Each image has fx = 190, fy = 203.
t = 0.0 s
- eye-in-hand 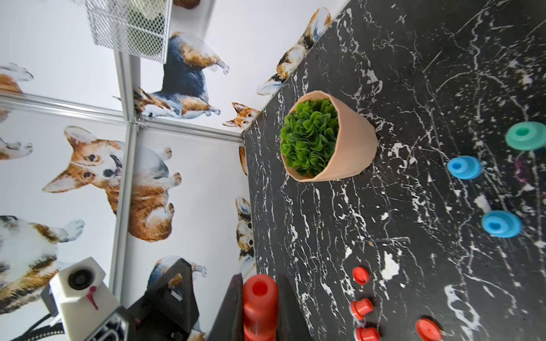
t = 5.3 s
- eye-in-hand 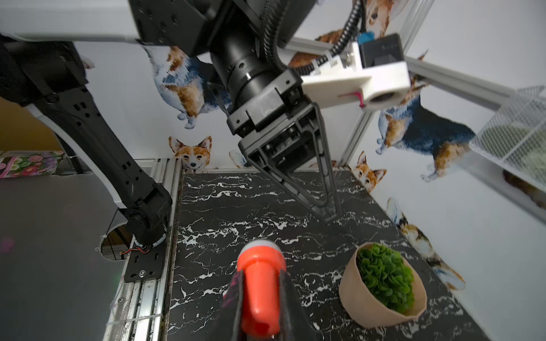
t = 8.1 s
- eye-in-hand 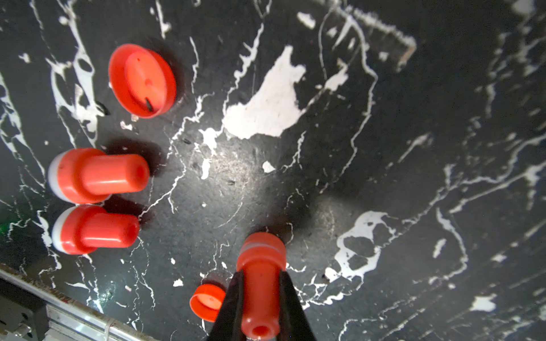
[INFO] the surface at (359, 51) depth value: 6.8 centimetres
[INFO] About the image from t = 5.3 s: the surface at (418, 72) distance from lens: 56.9 centimetres
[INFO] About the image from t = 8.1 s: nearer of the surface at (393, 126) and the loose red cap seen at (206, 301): the surface at (393, 126)
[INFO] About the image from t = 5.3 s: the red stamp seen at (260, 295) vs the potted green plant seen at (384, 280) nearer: the red stamp
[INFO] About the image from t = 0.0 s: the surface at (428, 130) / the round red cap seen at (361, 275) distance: 24.4 centimetres
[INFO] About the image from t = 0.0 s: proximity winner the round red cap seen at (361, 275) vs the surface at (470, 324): the surface at (470, 324)
